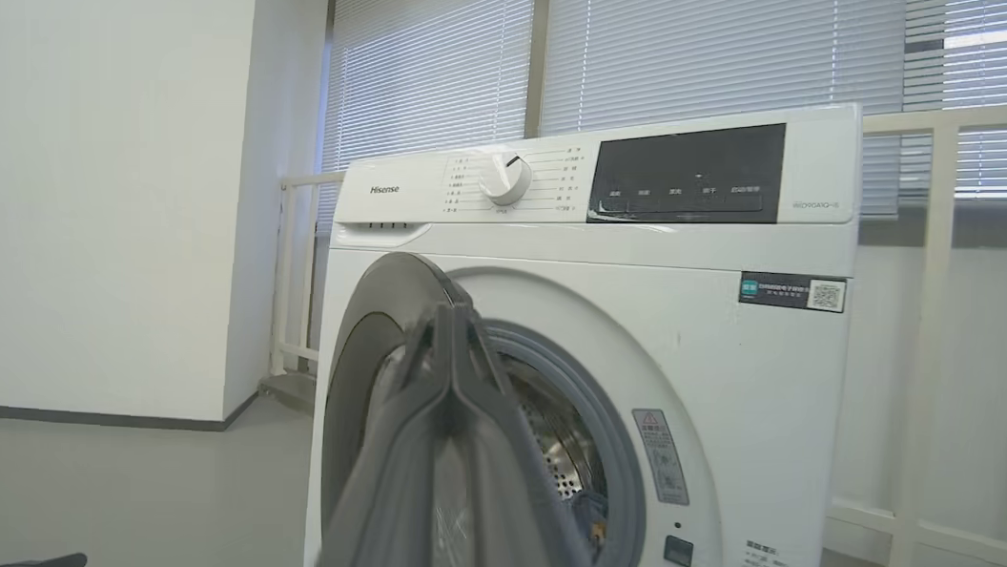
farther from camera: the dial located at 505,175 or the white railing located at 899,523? white railing
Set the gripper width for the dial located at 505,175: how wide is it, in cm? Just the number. 5.5
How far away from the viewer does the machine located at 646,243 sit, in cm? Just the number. 39.7
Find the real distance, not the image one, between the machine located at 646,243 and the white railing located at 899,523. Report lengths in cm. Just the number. 90.7
